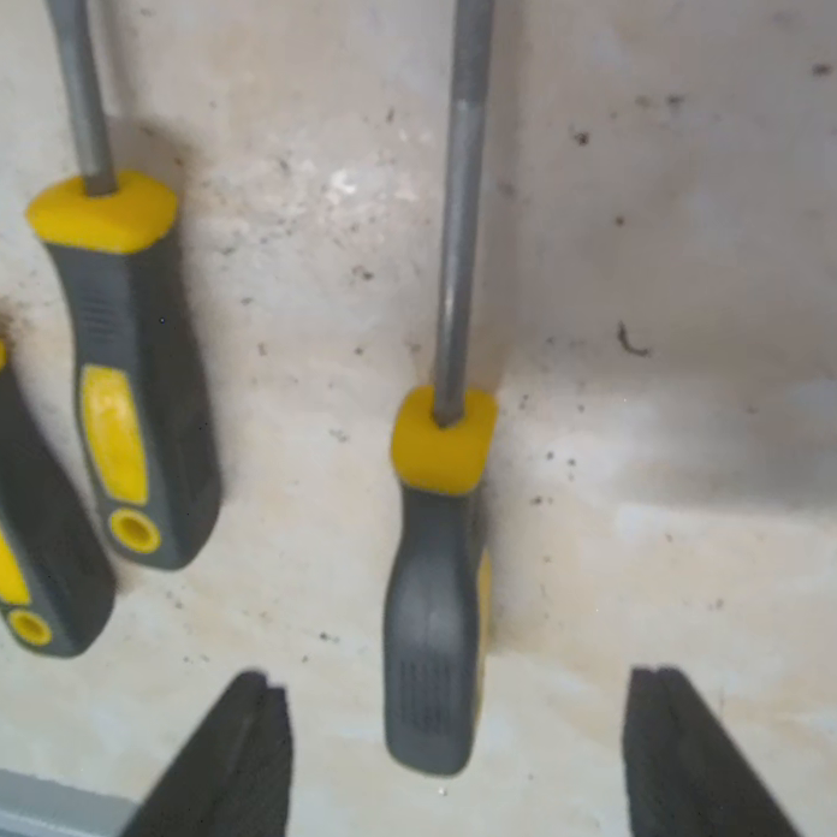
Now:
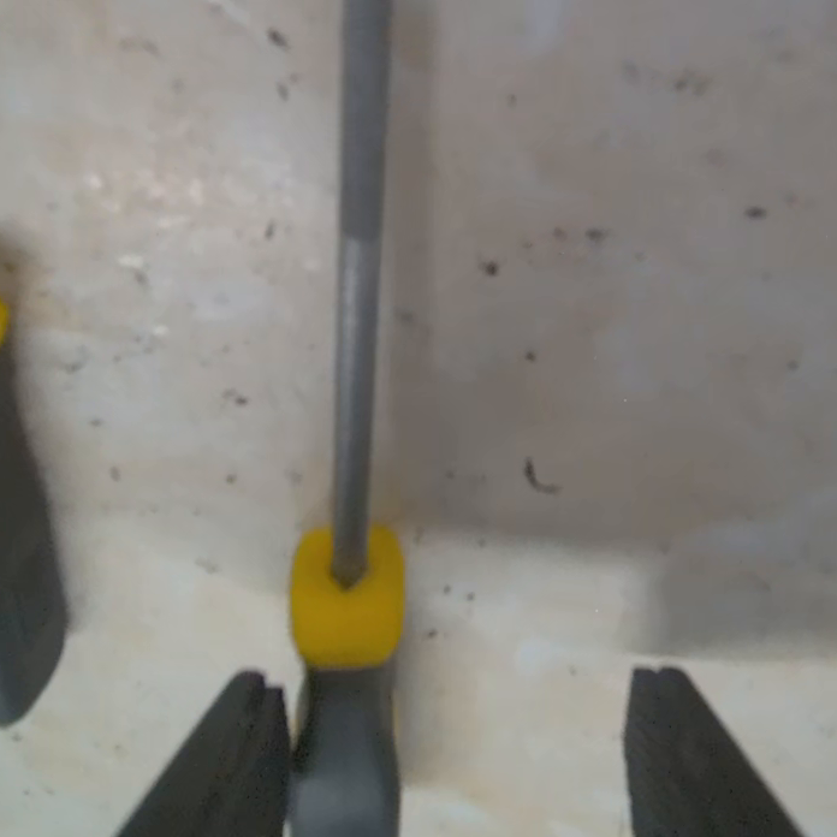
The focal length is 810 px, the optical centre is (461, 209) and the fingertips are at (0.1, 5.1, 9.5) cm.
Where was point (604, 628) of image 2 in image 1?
[697, 493]
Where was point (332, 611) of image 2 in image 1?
[427, 442]
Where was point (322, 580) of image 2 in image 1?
[423, 418]
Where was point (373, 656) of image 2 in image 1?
[460, 485]
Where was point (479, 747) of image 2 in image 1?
[582, 616]
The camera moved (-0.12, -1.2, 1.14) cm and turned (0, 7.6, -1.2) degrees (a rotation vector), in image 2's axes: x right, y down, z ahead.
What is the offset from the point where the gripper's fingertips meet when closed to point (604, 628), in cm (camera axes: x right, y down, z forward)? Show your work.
In image 1: (697, 493)
Lens distortion: small
Without the rotation = (697, 493) rotated by (0, -7.6, 1.2) degrees = (578, 489)
Parallax in y = 489 - 628 = -139 px
Pixels from centre = 489 - 209 = 280 px
Depth = (focal length * move down - pixels from centre * move ahead) / parallax = (810 * (-1.2) - 280 * 1.14) / (-139) = (-972 - 319.2) / (-139) = -1291.2 / (-139) = 9.3 cm
Right of the camera ≈ 1.6 cm
Down from the camera ≈ 4.5 cm
From the fingertips = (right, down, depth) - fingertips = (1.6, 4.5, 9.3) - (0.1, 5.1, 9.5) = (1.5, -0.6, -0.2) cm
Is that point where the fingertips would close? yes
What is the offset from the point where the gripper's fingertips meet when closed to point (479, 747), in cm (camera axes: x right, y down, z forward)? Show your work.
In image 1: (582, 616)
Lens distortion: small
Without the rotation = (582, 616) rotated by (0, -7.6, 1.2) degrees = (465, 613)
Parallax in y = 613 - 747 = -134 px
Pixels from centre = 613 - 209 = 404 px
Depth = (focal length * move down - pixels from centre * move ahead) / parallax = (810 * (-1.2) - 404 * 1.14) / (-134) = (-972 - 460.56) / (-134) = -1432.56 / (-134) = 10.7 cm
Right of the camera ≈ 0.2 cm
Down from the camera ≈ 6.6 cm
From the fingertips = (right, down, depth) - fingertips = (0.2, 6.6, 10.7) - (0.1, 5.1, 9.5) = (0.1, 1.5, 1.2) cm
Is that point where the fingertips would close? no
